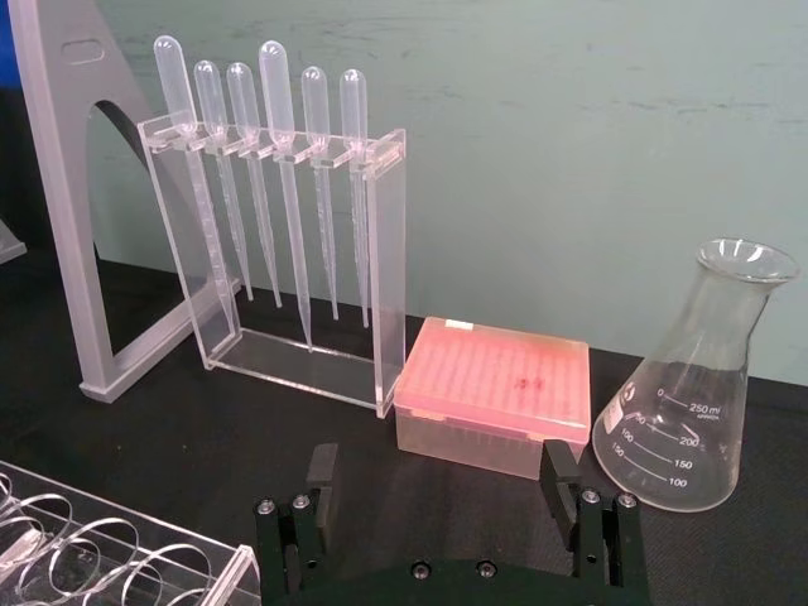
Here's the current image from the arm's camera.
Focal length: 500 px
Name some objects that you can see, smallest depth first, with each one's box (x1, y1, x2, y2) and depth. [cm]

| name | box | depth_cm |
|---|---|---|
| plastic transfer pipette | [340, 69, 369, 327] | 24.9 |
| plastic transfer pipette | [259, 40, 312, 350] | 25.4 |
| plastic transfer pipette | [302, 67, 338, 319] | 25.8 |
| plastic transfer pipette | [227, 63, 282, 307] | 26.8 |
| glass erlenmeyer flask | [592, 239, 799, 513] | 27.3 |
| plastic transfer pipette | [194, 61, 254, 300] | 27.6 |
| plastic transfer pipette | [154, 35, 235, 333] | 27.6 |
| pink pipette tip box | [394, 317, 591, 478] | 30.0 |
| clear acrylic pipette rack | [139, 114, 405, 418] | 33.6 |

